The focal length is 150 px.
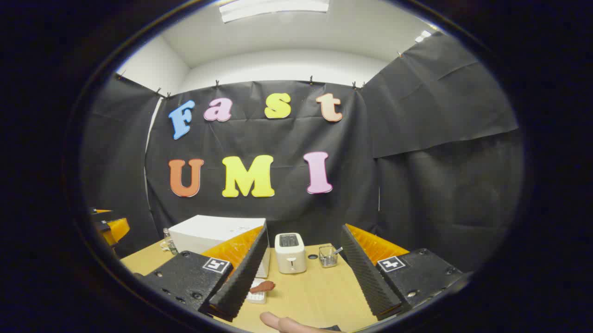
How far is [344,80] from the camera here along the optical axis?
1.166m

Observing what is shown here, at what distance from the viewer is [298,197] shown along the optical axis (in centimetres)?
95.9

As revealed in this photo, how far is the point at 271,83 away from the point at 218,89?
45.8 cm

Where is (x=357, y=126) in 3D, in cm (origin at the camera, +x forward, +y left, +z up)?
(105.5, -46.0, 38.0)

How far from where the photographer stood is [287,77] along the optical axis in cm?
113.1

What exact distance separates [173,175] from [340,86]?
5.248 feet

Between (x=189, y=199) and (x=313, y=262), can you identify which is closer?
(x=313, y=262)

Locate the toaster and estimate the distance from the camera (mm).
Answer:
(290, 252), 524 mm

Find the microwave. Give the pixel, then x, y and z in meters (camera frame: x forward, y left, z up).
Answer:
[208, 233], at (0.482, 0.374, -0.302)

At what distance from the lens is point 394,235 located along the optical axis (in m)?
0.723

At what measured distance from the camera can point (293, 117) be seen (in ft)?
3.394

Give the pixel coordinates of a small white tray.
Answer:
[257, 296]

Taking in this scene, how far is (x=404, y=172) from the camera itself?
2.358 feet

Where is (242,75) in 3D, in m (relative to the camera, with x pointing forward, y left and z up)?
(1.057, 0.519, 1.007)

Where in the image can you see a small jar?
(170,244)

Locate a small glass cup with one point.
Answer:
[328, 255]

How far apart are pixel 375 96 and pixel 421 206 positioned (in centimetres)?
95.4

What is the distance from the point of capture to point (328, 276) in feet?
1.601

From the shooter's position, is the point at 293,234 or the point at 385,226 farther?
the point at 385,226

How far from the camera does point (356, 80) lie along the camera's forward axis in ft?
3.860

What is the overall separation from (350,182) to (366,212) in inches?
11.05

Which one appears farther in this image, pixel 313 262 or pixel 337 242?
pixel 337 242
